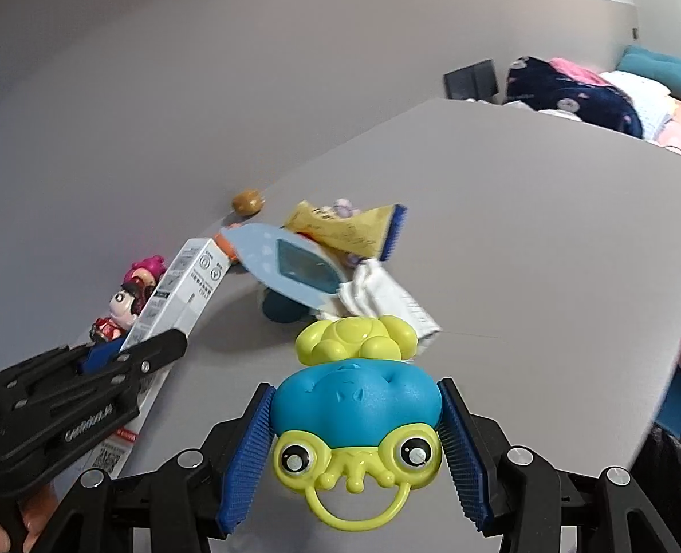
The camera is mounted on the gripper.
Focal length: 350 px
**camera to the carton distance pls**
197 mm

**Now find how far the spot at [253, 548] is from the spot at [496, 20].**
953 mm

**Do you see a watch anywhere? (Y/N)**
N

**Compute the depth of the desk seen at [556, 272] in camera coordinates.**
225 mm

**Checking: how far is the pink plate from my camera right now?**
not in the image

